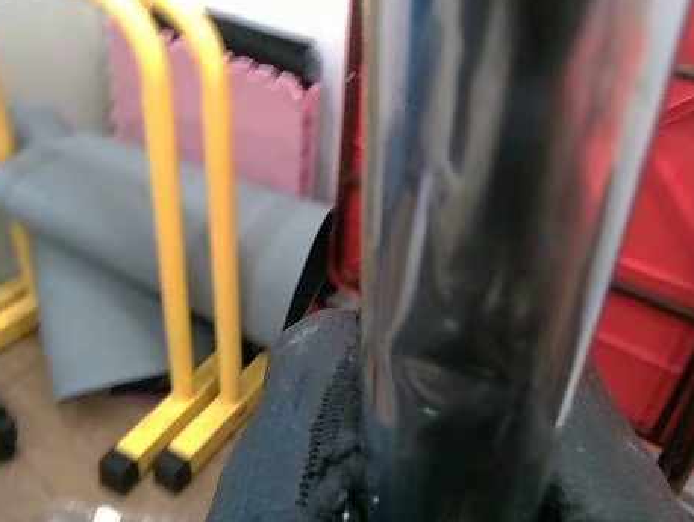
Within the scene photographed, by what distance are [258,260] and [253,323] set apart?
0.11m

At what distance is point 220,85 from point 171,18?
0.10 m

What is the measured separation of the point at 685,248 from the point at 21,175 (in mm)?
1020

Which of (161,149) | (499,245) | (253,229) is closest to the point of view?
(499,245)

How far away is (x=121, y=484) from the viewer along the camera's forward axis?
0.98m

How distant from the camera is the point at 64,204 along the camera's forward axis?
1.02 meters

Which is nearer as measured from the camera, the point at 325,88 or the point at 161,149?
the point at 161,149

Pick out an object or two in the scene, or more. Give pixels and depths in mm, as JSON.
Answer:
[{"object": "pole", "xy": [496, 175], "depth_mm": 57}]

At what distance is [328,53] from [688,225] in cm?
62.1

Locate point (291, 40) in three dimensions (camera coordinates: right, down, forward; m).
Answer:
(-0.097, -0.385, 1.055)

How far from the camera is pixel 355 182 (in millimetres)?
1040

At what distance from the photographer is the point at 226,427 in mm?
1084

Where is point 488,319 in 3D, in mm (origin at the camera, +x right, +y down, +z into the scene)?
(15, 6, 64)

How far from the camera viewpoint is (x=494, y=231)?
0.06 metres

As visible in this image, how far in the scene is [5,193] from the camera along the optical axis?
102.7 cm

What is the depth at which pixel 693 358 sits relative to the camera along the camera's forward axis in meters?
0.81

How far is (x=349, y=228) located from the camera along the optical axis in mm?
1090

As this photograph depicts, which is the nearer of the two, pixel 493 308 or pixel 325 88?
pixel 493 308
